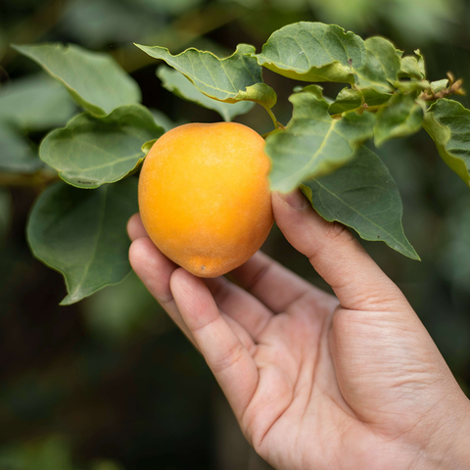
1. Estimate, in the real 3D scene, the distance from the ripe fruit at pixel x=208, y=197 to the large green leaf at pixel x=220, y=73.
53 millimetres
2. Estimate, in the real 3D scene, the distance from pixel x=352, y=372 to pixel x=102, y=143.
162 millimetres
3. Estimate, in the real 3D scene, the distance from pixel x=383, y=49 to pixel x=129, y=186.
151 millimetres
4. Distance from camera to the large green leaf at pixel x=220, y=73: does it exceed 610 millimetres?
no
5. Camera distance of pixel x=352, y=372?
300 millimetres
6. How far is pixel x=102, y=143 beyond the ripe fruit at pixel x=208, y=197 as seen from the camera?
41 millimetres
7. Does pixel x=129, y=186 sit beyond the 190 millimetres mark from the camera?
yes
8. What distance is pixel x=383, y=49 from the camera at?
249 millimetres
